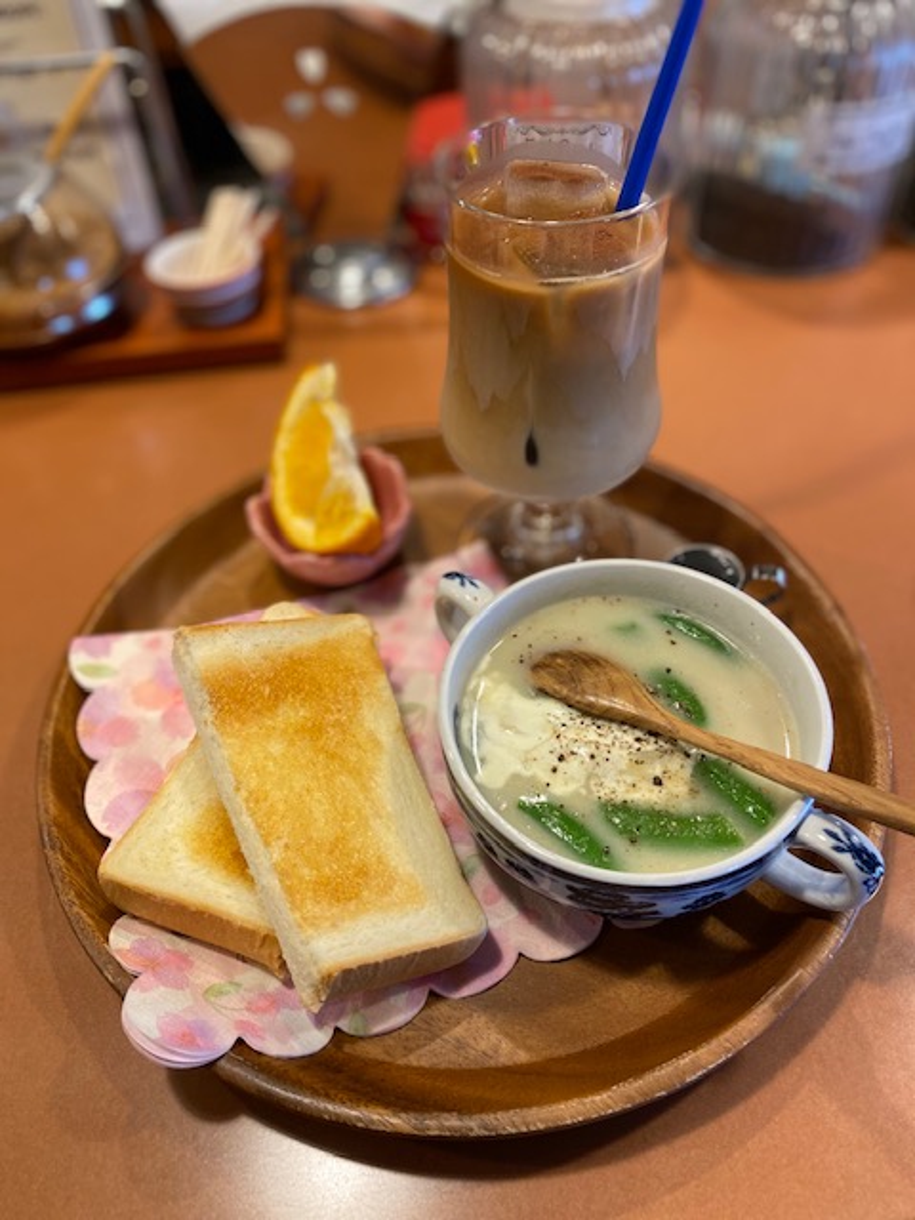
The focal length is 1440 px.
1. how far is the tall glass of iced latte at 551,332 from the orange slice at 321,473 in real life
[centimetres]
12.2
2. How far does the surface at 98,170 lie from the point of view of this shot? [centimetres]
77.5
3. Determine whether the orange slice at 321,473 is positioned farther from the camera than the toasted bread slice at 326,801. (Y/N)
Y
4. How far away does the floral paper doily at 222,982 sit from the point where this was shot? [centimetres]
44.1
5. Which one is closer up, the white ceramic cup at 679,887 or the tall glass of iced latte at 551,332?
white ceramic cup
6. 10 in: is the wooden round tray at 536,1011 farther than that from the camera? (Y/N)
Y
